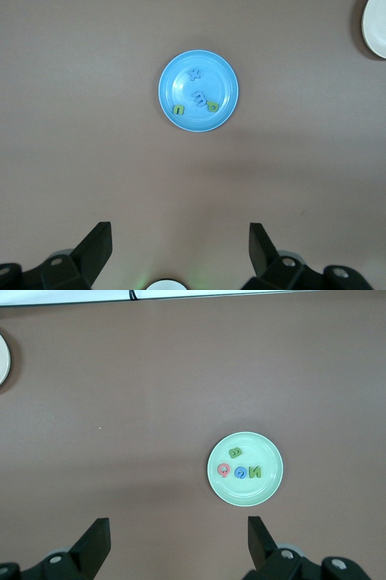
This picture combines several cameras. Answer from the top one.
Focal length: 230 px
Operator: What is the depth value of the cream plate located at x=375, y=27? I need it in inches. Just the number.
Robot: 22.7
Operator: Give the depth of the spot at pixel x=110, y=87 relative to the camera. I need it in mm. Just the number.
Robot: 591
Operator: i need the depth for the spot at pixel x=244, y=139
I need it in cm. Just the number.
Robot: 63.9
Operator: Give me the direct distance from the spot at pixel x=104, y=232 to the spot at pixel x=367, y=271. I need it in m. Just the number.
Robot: 0.934
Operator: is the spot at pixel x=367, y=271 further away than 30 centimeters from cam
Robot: Yes.
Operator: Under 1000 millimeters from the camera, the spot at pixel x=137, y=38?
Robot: Yes.
